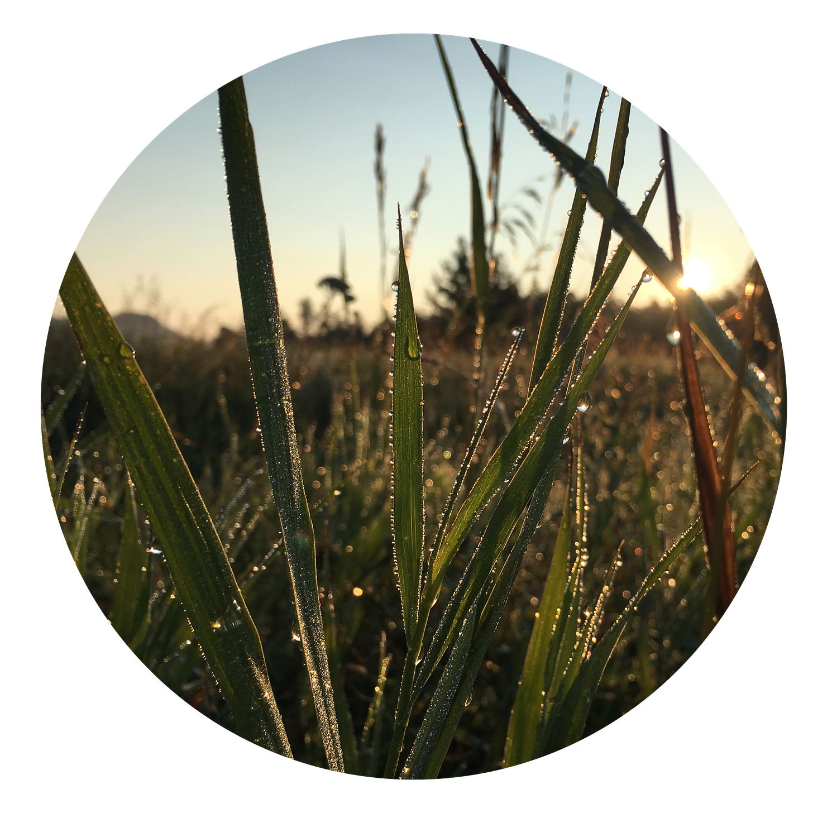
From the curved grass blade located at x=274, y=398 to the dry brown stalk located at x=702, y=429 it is 5.2 inches.
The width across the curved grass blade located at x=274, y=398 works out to 0.4 inches.
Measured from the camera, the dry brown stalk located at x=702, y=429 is 8.5 inches away.
